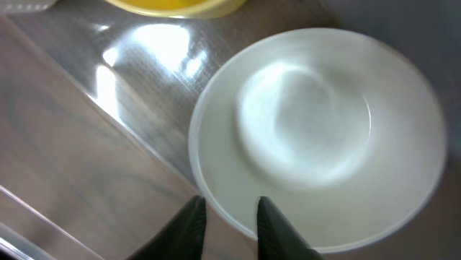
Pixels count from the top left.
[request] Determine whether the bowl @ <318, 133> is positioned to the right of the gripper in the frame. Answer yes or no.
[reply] Yes
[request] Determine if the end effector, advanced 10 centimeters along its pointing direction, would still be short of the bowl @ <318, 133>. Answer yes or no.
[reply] No
